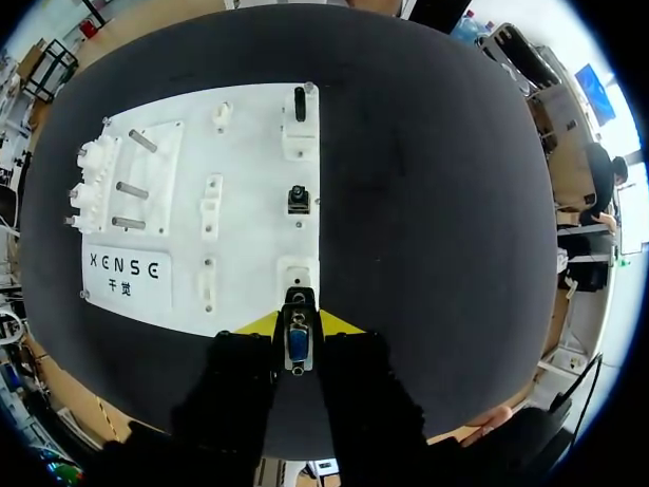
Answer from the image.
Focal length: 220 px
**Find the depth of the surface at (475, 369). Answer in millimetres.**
217 millimetres

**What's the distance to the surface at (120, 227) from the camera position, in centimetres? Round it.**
16 centimetres

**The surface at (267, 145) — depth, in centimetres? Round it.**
18 centimetres

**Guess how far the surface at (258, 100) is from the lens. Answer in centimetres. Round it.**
18 centimetres

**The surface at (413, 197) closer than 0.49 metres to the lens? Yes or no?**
Yes

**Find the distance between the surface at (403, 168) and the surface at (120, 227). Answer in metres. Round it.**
0.30 metres

